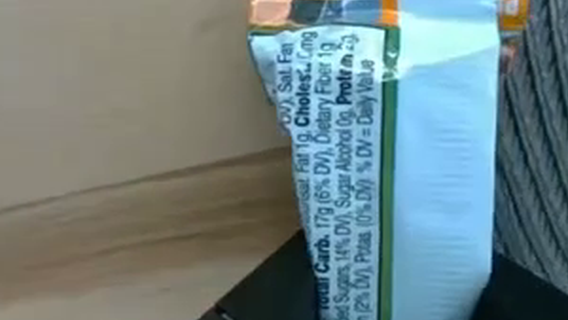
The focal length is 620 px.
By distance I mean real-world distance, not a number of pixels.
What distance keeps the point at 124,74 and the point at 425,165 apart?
53 mm

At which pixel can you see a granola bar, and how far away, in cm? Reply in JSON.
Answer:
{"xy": [383, 182], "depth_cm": 8.1}

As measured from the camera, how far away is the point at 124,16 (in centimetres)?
10.0

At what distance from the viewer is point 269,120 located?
0.114m

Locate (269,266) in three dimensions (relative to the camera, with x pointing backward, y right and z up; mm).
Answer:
(-90, -2, -15)

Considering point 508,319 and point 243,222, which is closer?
point 508,319

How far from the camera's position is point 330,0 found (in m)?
0.082

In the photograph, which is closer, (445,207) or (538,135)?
(445,207)

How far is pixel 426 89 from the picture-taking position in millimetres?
78

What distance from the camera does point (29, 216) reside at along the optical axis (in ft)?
0.350

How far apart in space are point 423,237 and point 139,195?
0.053 m

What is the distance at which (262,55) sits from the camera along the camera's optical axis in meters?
0.083

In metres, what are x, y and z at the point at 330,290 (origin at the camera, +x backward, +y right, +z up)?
(-0.086, 0.007, -0.018)

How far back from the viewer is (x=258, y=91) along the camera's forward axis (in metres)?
0.111

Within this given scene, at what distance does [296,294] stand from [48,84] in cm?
5.3

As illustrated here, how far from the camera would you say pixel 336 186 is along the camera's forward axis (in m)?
0.083

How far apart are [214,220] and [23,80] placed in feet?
0.136
